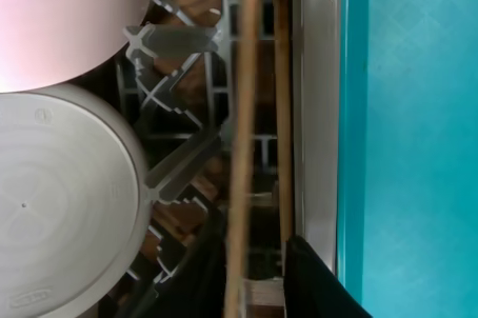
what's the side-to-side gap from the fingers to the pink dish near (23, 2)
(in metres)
left: 0.069

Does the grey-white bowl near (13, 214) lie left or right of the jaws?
left

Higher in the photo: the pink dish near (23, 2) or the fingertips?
the pink dish near (23, 2)

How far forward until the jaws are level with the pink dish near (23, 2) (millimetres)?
38

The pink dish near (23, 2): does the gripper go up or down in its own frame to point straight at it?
up

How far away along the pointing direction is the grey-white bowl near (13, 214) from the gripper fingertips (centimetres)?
2.4

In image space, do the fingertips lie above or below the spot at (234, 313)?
above

